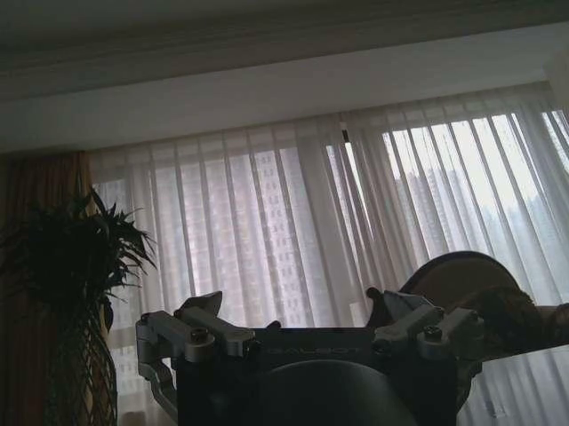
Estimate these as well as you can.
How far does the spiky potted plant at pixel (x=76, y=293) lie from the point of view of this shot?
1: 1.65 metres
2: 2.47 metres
1
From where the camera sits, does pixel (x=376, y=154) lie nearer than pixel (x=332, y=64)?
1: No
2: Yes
1
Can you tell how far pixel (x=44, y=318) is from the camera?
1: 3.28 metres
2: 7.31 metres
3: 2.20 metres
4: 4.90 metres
3
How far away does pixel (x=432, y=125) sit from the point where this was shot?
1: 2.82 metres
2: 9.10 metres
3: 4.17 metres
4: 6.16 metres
1
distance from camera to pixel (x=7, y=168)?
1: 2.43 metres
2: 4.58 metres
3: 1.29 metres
1
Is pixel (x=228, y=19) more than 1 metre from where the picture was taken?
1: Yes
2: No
1
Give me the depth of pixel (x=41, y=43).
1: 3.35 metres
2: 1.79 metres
2
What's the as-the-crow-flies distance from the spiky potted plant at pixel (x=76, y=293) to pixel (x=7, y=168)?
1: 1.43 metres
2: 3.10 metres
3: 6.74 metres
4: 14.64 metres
1
